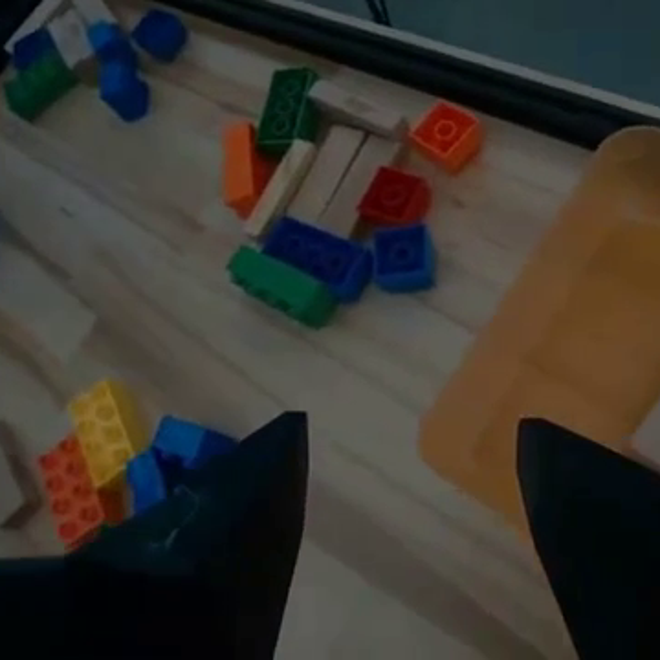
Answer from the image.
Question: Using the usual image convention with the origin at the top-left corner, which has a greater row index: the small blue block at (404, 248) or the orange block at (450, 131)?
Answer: the small blue block

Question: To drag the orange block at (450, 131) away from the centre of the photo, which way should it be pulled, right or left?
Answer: right

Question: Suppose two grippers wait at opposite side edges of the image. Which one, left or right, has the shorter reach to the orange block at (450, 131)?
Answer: right

